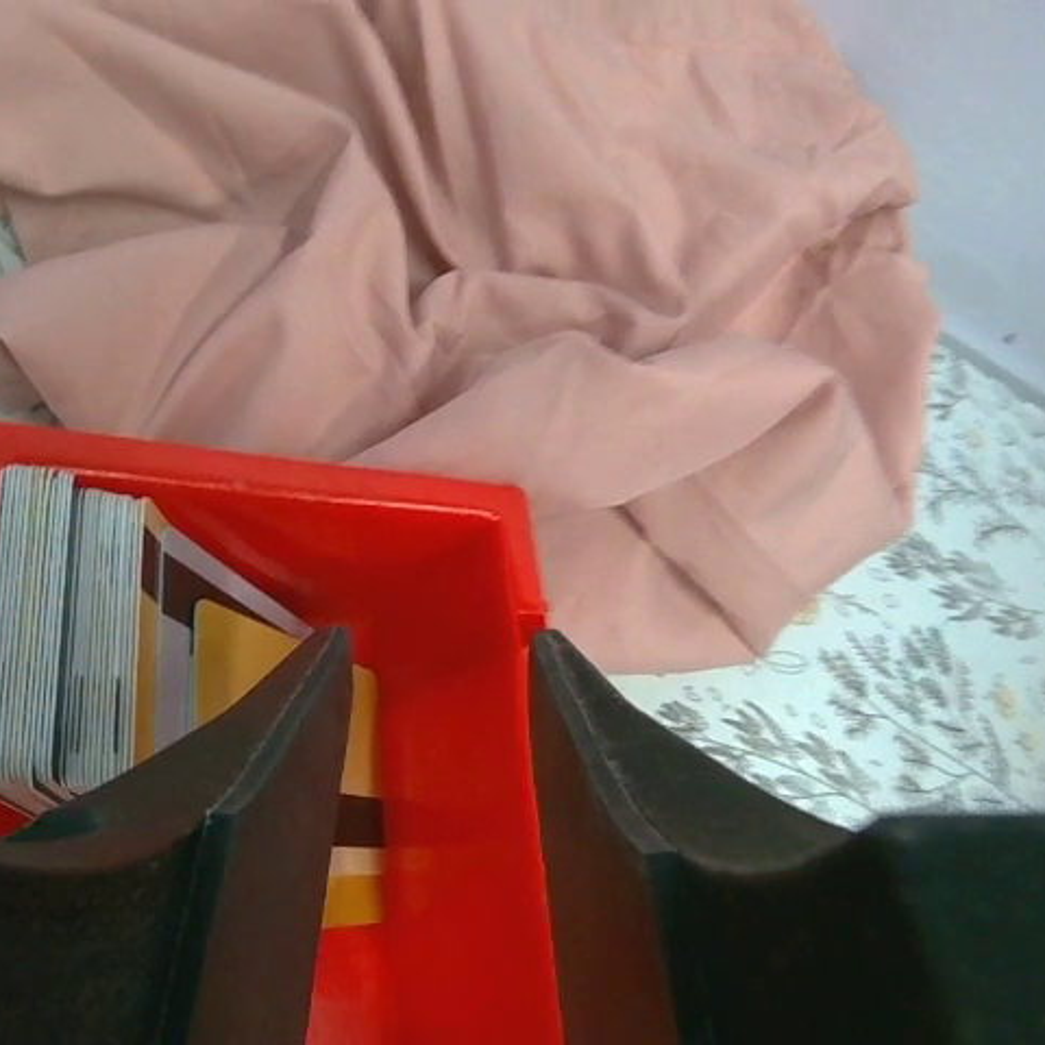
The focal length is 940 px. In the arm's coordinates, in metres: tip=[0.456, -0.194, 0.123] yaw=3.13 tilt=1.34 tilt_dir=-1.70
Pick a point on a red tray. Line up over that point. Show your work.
Red tray: pixel (390, 554)
Where the gripper would land: (248, 770)
Error right in the image ≈ 0.015 m
Error up in the image ≈ 0.042 m
Image right, in the arm's axes = (cos(yaw), sin(yaw)) = (cos(3.13), sin(3.13)) = (-1.000, 0.012)
Image up, in the arm's axes = (-sin(yaw), cos(yaw)) = (-0.012, -1.000)
Move = error right × image right + error up × image up = 0.015 × (-1.000, 0.012) + 0.042 × (-0.012, -1.000) = (-0.016, -0.042) m
New position = tip + move = (0.456, -0.194) + (-0.016, -0.042) = (0.440, -0.236) m
Length of the move = √((-0.016)² + (-0.042)²) = 0.045 m
Lined up before the move (within 0.02 m)? 0.045 ≥ 0.02, so no
